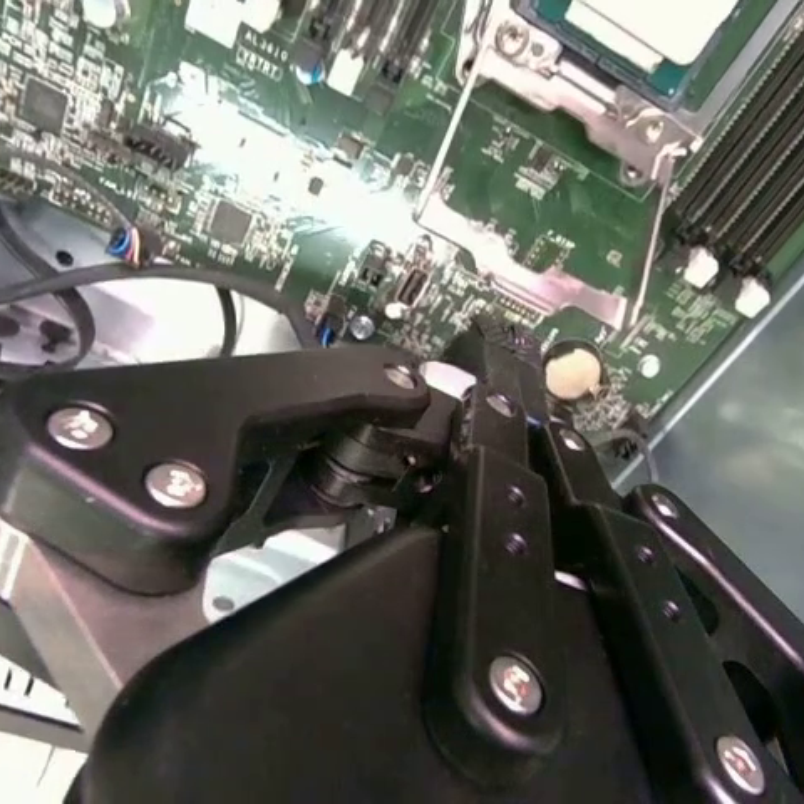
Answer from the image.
Prompt: Not the length, the width: how wide is the chip at column 42, row 108?
Response: 12 millimeters, roughly.

